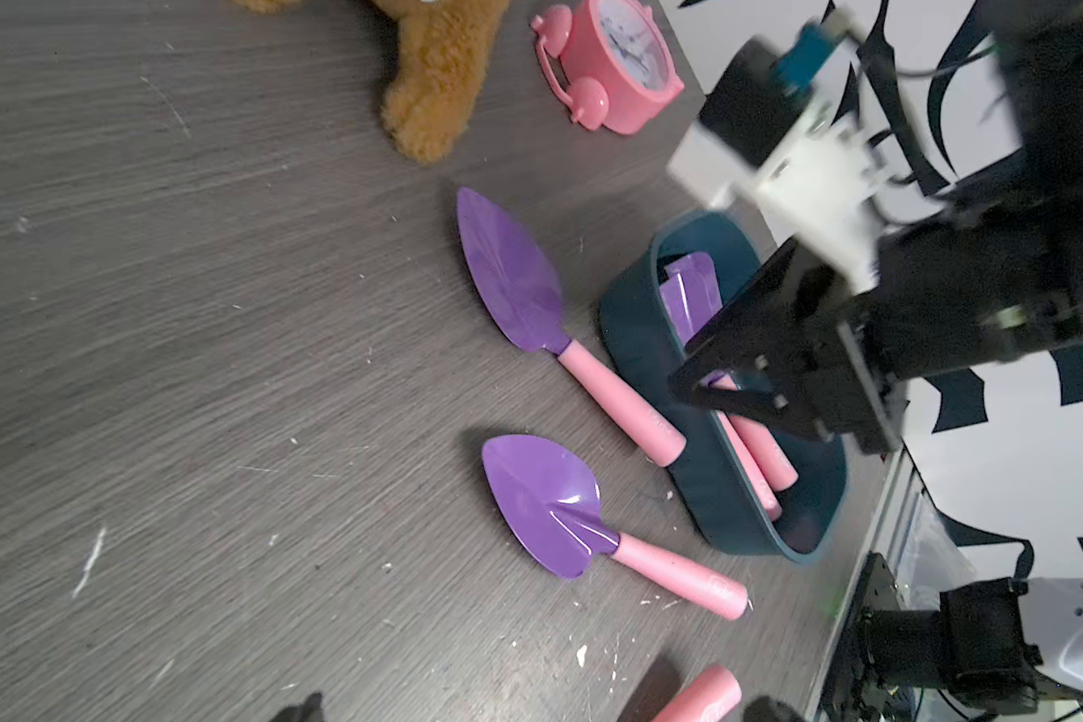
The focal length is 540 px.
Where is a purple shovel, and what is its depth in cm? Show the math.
Pixel: (518, 289)
Edges: (457, 205), (646, 455)
Apparent size = sqrt((646 - 457)^2 + (455 - 205)^2) = 313 px
Actual size ≈ 19.3 cm
Depth = focal length * actual size / apparent size = 540 * 19.3 / 313 = 33.3 cm
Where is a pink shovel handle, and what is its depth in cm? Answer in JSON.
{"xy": [712, 696], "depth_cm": 32.8}
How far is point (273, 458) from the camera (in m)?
0.243
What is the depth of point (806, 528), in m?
0.424
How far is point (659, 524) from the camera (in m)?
0.390
